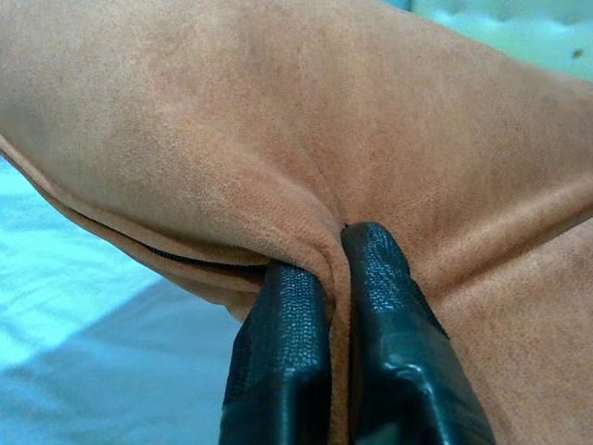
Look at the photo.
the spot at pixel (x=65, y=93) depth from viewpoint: 11 cm.
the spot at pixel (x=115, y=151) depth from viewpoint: 9 cm.
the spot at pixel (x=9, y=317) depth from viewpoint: 45 cm.
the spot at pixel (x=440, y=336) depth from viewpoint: 6 cm.
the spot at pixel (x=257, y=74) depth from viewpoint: 11 cm.
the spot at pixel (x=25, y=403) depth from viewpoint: 37 cm.
